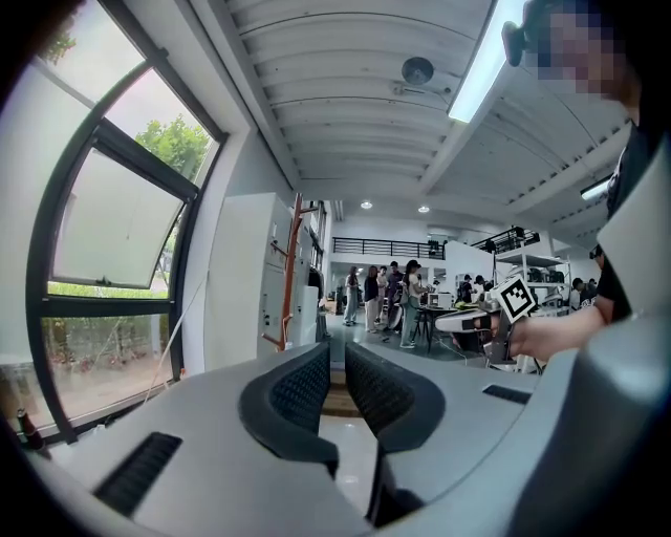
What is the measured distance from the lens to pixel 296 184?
231.0cm

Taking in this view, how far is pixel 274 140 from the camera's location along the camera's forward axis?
4.467 ft

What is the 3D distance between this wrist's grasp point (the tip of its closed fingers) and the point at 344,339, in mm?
3330

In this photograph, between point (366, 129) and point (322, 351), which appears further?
point (366, 129)

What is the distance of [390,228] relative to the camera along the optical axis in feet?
16.19

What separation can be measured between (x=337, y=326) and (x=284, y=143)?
12.817ft

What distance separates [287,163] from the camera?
1832mm

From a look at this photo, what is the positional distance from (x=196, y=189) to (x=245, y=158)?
1.625ft

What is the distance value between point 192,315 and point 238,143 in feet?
4.78

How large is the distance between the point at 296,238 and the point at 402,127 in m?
1.74

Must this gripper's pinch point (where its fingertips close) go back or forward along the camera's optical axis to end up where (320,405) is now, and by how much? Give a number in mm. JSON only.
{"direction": "back", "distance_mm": 28}

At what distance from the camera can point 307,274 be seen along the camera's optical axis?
79.42 inches

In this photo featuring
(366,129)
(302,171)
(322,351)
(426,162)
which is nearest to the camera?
(322,351)

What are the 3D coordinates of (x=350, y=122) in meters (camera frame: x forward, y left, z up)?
(1.327, -0.151, 1.535)

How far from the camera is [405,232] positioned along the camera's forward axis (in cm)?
488.0

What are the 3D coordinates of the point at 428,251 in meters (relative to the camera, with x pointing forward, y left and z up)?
(4.861, -3.070, 0.538)

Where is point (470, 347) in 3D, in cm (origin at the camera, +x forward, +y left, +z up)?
(26.0, -28.8, -17.4)

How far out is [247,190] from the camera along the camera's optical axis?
125.0 cm

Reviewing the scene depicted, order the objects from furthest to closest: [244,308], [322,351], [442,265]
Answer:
[442,265]
[244,308]
[322,351]

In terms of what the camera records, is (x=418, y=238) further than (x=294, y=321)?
Yes

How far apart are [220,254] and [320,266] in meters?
3.96

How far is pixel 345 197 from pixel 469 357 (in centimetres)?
339.5

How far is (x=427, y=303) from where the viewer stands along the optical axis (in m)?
3.09

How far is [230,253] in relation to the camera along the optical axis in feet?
2.97

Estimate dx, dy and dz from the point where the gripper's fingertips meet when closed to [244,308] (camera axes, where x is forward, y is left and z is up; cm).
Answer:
(73.2, 54.6, -19.2)

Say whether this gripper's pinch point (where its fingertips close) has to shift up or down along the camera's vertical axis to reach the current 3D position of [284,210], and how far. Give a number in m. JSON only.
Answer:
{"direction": "up", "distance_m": 0.474}

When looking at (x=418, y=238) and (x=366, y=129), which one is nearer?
(x=366, y=129)
